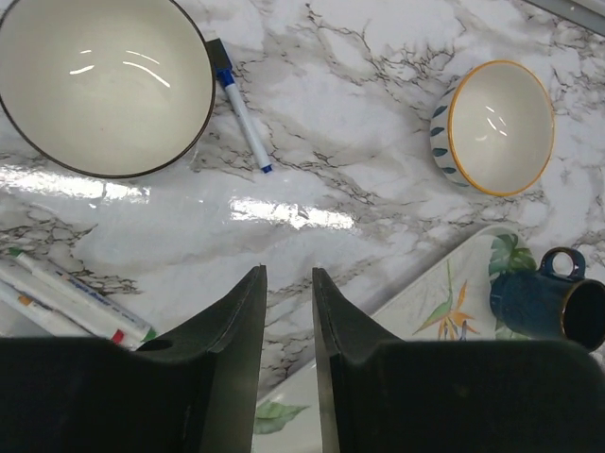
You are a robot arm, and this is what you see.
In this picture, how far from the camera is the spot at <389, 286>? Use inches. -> roughly 13.5 in
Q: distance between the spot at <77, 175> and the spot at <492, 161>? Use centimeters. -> roughly 34.7 cm
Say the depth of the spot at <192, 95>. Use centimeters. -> roughly 23.9 cm
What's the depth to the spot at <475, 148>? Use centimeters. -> roughly 34.7 cm
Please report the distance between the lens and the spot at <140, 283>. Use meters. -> roughly 0.276 m
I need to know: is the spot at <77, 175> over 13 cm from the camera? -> yes
